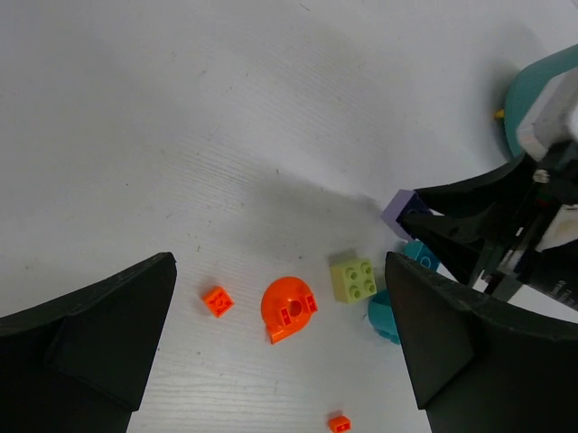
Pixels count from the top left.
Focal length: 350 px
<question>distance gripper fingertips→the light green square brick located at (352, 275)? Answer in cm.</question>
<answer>Around 16.5 centimeters.</answer>
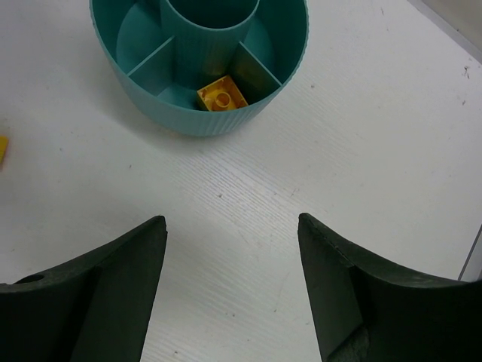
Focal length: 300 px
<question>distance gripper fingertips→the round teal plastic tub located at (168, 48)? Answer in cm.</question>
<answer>Around 12.7 centimeters.</answer>
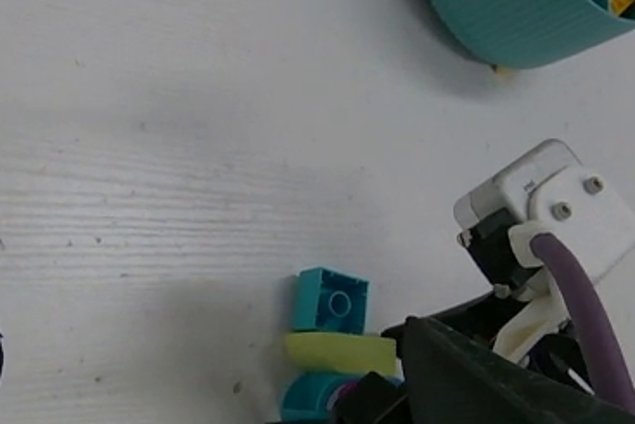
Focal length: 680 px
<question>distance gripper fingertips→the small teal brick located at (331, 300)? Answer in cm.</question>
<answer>Around 20.2 centimeters.</answer>
